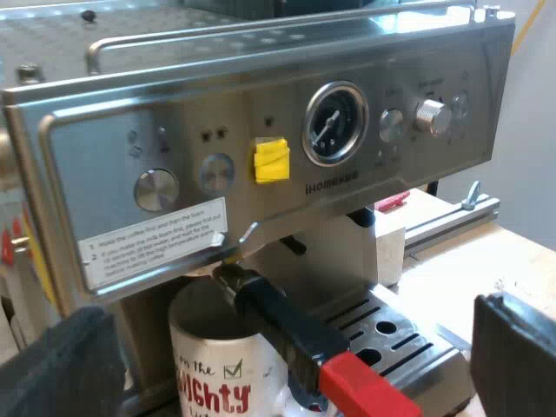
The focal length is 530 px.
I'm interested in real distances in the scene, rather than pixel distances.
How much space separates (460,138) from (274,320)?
18.8 cm

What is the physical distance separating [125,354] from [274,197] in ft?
0.638

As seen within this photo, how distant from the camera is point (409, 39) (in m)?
0.293

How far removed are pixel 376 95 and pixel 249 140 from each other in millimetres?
86

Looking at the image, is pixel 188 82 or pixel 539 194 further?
pixel 539 194

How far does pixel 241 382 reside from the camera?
0.343 meters

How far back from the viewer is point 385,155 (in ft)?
1.048

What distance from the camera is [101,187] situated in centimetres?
21.5

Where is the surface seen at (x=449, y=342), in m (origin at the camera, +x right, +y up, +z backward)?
(0.144, -0.106, -0.463)

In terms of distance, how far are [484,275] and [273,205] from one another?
45.9 centimetres

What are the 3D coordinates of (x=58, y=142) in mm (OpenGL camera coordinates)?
(-85, 30, -199)

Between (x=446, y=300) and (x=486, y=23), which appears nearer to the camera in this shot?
(x=486, y=23)

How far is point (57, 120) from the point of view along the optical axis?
0.196 m

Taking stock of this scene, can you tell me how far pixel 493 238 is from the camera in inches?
28.89

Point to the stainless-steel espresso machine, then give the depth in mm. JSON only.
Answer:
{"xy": [261, 130], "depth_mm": 254}

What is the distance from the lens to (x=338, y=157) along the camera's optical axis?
29.5cm

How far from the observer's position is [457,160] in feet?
1.213

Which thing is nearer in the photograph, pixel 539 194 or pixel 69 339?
pixel 69 339
